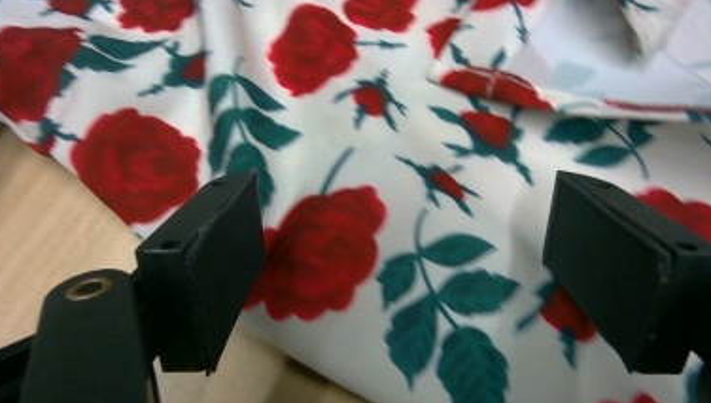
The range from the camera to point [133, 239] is 6.5 in.
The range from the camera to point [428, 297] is 6.0 in.
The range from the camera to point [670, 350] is 3.0 in.
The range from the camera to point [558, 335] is 5.7 in.
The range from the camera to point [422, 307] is 6.0 in.
